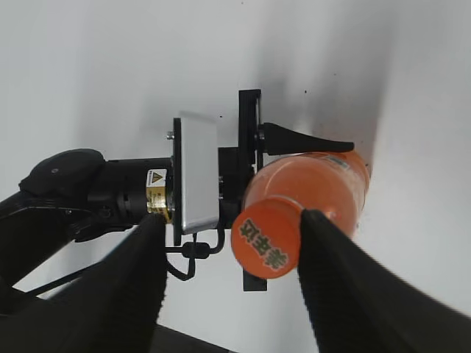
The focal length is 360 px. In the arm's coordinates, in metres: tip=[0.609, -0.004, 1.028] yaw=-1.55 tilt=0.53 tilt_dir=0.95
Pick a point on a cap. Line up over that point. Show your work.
Cap: pixel (267, 235)
Spot straight below the gripper: (257, 221)
Offset right in the image ≈ 0.005 m
Offset up in the image ≈ -0.005 m
Image right, in the arm's axes = (cos(yaw), sin(yaw)) = (cos(-1.55), sin(-1.55)) = (0.021, -1.000)
Image up, in the arm's axes = (-sin(yaw), cos(yaw)) = (1.000, 0.021)
Move = offset right * image right + offset up * image up = 0.005 * (0.021, -1.000) + (-0.005) * (1.000, 0.021) = (-0.005, -0.005) m
Goal = tip + move = (0.609, -0.004) + (-0.005, -0.005) = (0.604, -0.009) m
Length of the move = sqrt((-0.005)^2 + (-0.005)^2) = 0.007 m
Lined up before moving (within 0.02 m)? 0.007 < 0.02, so yes
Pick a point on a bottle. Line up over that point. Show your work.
Bottle: pixel (324, 184)
Spot straight below the gripper: (257, 221)
Offset right in the image ≈ 0.019 m
Offset up in the image ≈ 0.009 m
Image right, in the arm's axes = (cos(yaw), sin(yaw)) = (cos(-1.55), sin(-1.55)) = (0.021, -1.000)
Image up, in the arm's axes = (-sin(yaw), cos(yaw)) = (1.000, 0.021)
Move = offset right * image right + offset up * image up = 0.019 * (0.021, -1.000) + 0.009 * (1.000, 0.021) = (0.009, -0.019) m
Goal = tip + move = (0.609, -0.004) + (0.009, -0.019) = (0.618, -0.023) m
Length of the move = sqrt(0.009^2 + (-0.019)^2) = 0.021 m
Lined up before moving (within 0.02 m)? 0.021 >= 0.02, so no
